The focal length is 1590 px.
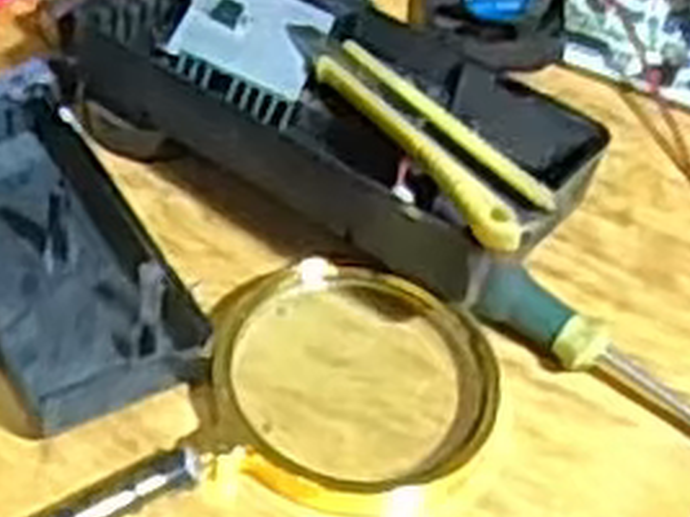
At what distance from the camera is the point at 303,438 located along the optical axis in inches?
19.90

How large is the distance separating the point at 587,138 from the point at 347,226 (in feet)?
0.279

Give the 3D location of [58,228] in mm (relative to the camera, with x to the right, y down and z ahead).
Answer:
(-97, -10, 533)

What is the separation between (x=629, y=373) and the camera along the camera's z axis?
0.532 m

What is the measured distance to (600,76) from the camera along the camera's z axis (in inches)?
23.81

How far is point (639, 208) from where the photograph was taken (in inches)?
22.78

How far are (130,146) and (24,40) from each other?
0.075m

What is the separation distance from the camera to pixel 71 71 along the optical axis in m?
0.561

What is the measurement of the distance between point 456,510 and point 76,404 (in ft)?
0.397

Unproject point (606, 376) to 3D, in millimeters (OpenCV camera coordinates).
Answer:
(82, 38, 532)

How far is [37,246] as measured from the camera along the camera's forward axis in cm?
53.2

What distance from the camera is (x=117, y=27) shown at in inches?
21.84

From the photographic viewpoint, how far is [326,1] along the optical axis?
577 millimetres

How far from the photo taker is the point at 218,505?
0.487 m

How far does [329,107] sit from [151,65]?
0.063 m

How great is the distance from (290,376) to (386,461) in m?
0.041

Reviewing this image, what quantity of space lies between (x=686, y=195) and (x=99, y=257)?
206 millimetres

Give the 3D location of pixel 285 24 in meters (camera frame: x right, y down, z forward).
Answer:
(-0.021, -0.081, 0.558)
